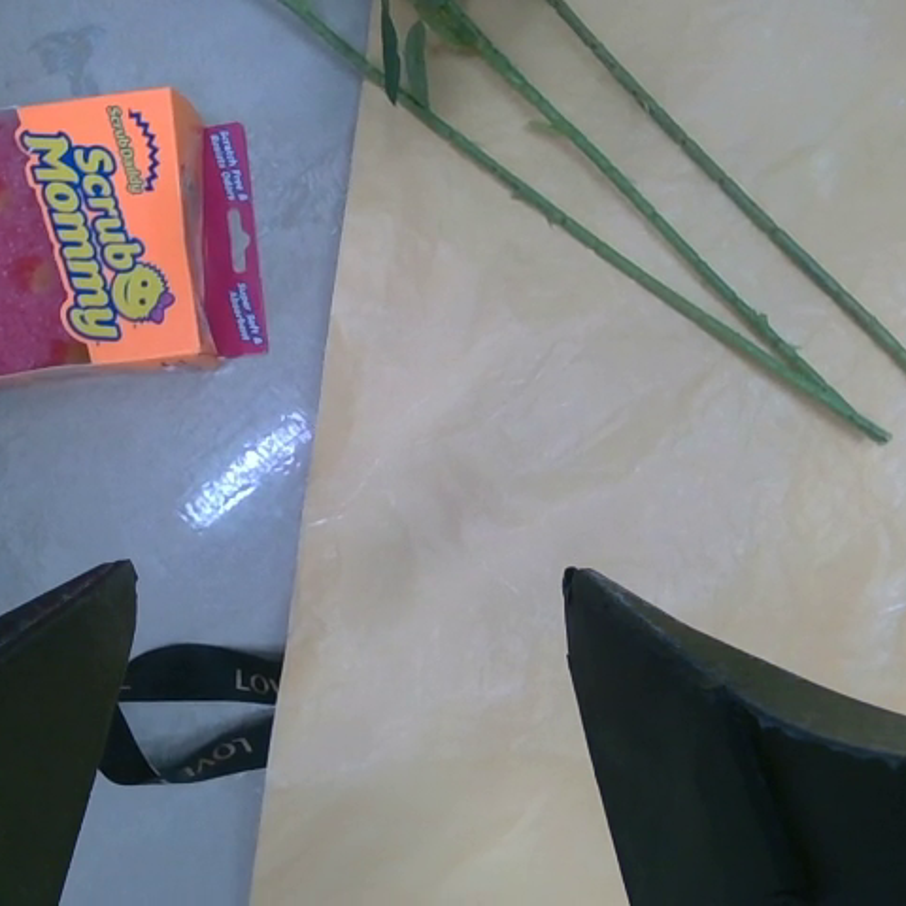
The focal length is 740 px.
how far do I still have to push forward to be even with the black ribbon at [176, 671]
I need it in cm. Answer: Roughly 6.9 cm.
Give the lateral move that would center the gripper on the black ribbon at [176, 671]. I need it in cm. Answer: My estimate is 8.6 cm left.
